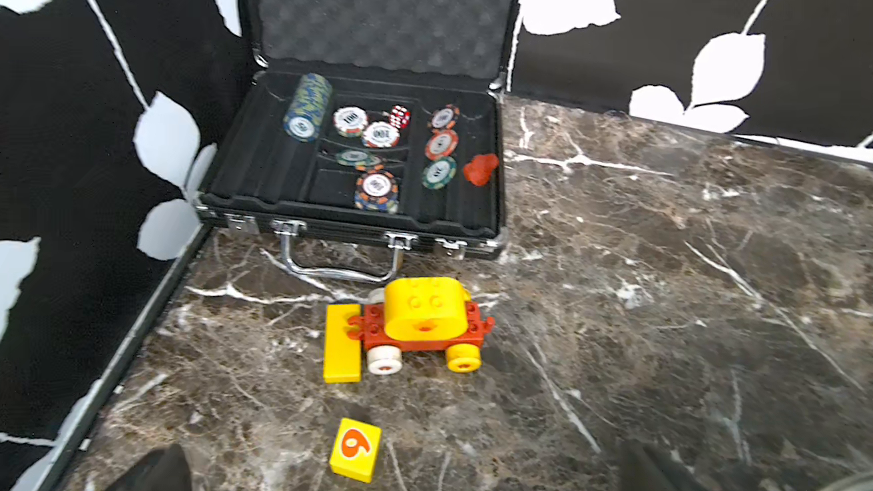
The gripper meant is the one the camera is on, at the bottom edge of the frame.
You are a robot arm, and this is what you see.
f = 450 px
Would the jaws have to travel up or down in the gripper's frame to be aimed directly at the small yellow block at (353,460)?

Down.

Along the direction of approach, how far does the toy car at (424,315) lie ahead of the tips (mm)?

197 mm.

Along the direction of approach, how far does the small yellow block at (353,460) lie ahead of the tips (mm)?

136 mm.

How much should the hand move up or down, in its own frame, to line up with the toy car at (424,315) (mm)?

121 mm down.

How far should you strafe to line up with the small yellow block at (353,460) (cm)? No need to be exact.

3 cm left.

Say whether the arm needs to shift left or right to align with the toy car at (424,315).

Right.

